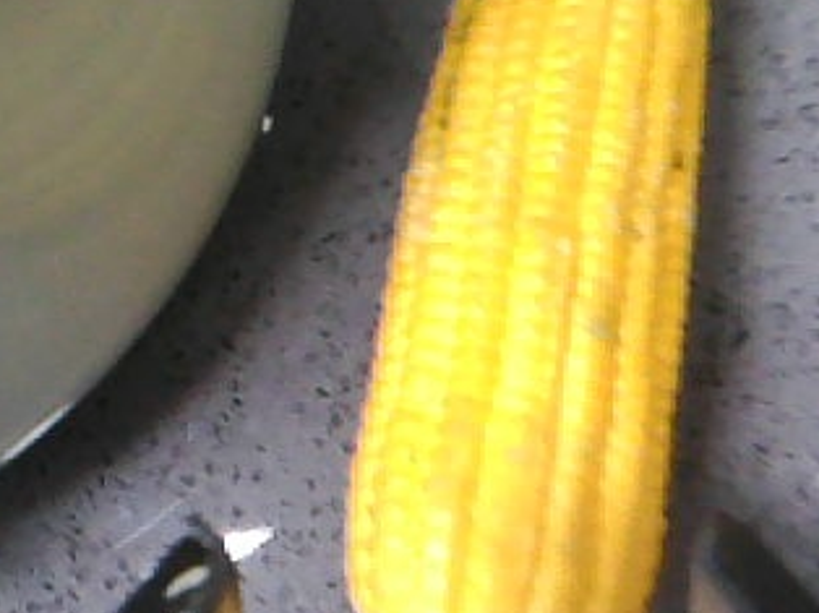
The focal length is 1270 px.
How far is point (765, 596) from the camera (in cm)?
9.7
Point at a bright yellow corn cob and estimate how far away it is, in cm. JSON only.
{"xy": [507, 512], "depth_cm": 18.4}
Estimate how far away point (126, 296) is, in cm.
21.4
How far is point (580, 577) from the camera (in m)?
0.186
